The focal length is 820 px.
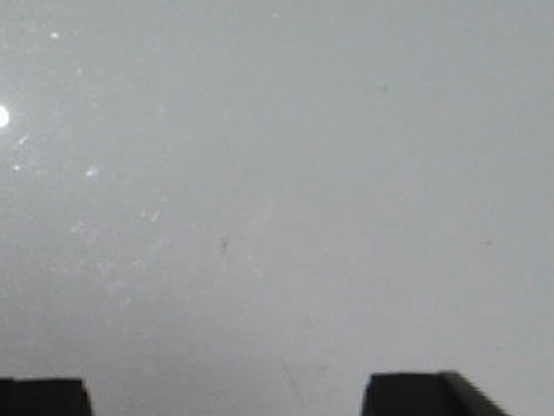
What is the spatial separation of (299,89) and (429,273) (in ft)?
0.33

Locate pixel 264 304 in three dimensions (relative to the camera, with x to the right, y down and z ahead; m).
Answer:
(-0.005, 0.038, 0.324)

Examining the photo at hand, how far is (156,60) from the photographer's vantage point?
367mm

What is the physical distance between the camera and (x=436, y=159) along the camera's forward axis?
0.36 m

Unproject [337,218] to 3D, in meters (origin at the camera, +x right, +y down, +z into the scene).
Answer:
(0.025, 0.004, 0.344)

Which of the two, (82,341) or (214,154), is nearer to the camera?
(82,341)

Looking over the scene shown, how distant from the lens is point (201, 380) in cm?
30.9

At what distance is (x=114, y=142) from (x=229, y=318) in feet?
0.30

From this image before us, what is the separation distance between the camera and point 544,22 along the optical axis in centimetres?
40.0

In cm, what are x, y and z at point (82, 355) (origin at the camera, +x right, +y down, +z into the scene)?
(-7.4, 5.6, 30.7)

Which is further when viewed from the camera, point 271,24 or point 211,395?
point 271,24

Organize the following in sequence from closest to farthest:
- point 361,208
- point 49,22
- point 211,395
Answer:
point 211,395
point 361,208
point 49,22

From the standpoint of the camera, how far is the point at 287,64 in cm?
37.4

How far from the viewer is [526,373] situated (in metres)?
0.33

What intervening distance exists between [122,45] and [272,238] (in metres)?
0.11

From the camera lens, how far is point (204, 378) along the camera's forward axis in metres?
0.31

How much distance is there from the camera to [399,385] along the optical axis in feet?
0.35

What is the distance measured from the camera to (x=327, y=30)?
15.16 inches

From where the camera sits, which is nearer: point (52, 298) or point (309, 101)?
point (52, 298)

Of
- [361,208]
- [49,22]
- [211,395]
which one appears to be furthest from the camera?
[49,22]

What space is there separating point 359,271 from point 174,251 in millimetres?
75

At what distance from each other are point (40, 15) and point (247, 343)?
17.9 cm

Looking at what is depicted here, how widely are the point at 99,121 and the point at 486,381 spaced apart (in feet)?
0.62
